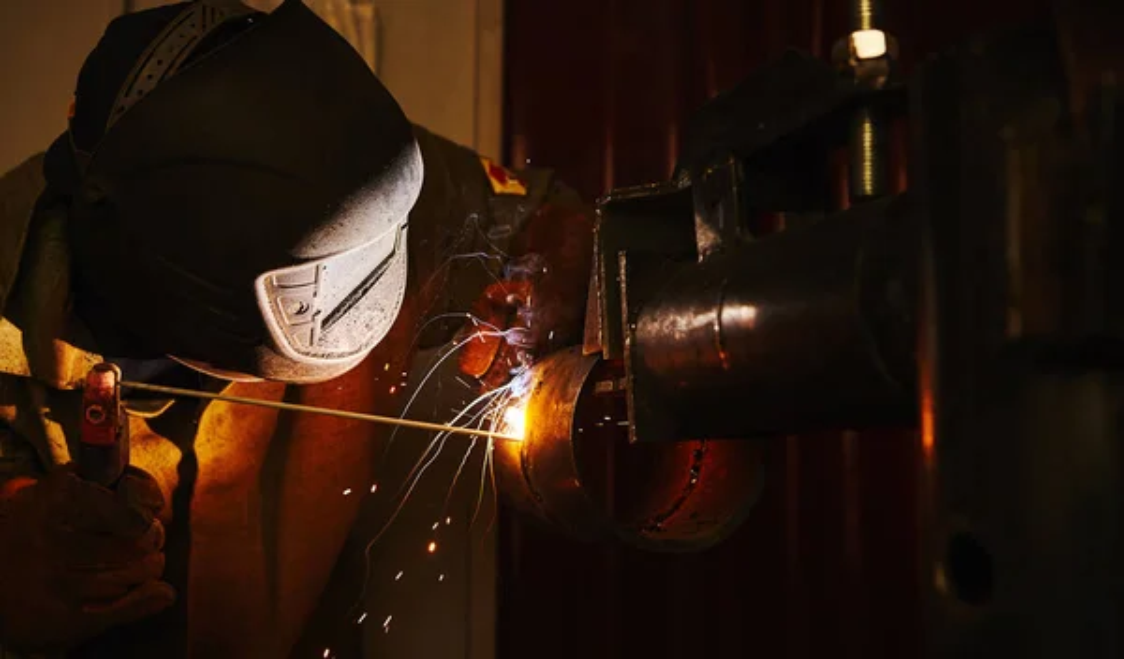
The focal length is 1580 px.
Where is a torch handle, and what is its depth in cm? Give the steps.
Pixel: (103, 427)
Opposite edges: (103, 364), (103, 485)
Span in the image = 485 − 364 = 121 px
Actual span ≈ 10.0 cm
Distance = focal length × actual span ÷ span in the image = 1580 × 10.0 ÷ 121 = 130.6 cm
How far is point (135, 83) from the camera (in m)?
1.218
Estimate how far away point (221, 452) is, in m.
1.456
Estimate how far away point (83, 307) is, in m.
1.341
